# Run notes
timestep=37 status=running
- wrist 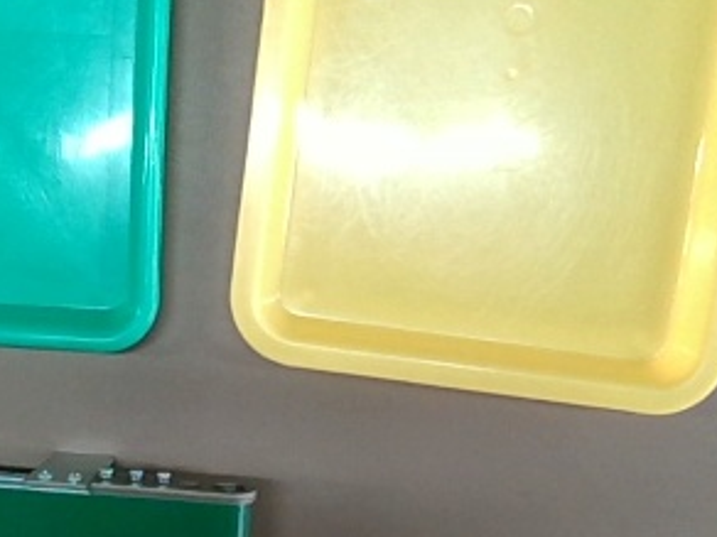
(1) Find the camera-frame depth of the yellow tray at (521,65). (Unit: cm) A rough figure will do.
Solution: Roughly 52 cm
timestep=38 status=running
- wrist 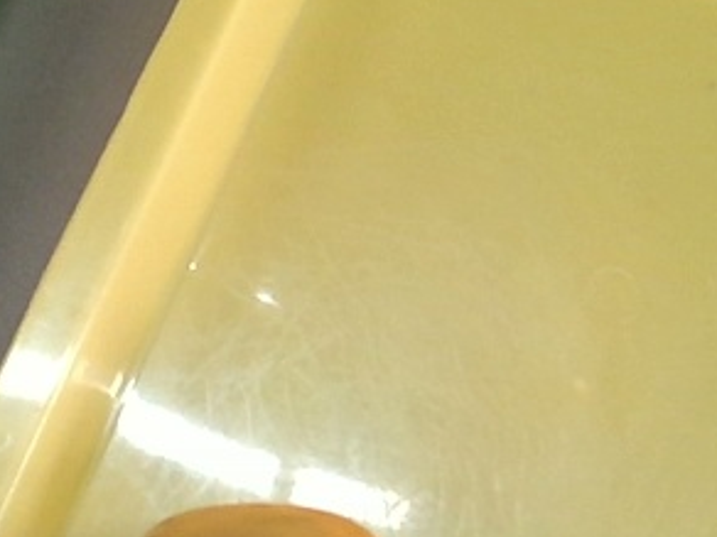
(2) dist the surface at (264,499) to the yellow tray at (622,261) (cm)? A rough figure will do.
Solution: Roughly 12 cm
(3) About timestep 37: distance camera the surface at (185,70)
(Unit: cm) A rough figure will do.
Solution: Roughly 52 cm
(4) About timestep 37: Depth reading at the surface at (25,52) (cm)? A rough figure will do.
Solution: Roughly 52 cm
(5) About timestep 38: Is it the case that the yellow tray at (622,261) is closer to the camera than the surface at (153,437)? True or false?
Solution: False
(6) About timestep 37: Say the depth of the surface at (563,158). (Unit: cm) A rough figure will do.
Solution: Roughly 53 cm
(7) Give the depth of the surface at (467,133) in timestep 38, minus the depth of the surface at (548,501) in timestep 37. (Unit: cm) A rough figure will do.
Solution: -27 cm
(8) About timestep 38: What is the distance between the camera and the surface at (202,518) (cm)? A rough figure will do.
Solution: Roughly 15 cm
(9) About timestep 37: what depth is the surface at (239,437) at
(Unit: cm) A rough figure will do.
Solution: Roughly 53 cm
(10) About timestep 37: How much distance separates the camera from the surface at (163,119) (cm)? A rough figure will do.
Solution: Roughly 51 cm
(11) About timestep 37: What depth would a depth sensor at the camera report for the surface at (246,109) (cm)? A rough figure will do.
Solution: Roughly 52 cm
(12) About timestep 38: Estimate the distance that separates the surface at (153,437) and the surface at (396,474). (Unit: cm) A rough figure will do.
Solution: Roughly 6 cm
